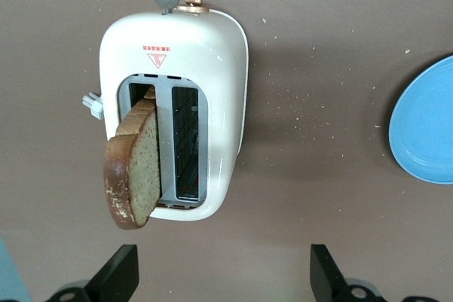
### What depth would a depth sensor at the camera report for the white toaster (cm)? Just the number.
25.2

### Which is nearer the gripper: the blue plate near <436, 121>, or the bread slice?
bread slice

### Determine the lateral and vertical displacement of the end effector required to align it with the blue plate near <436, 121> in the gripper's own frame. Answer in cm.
right: 28.8, up: 6.7

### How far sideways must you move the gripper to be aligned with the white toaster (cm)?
left: 3.9

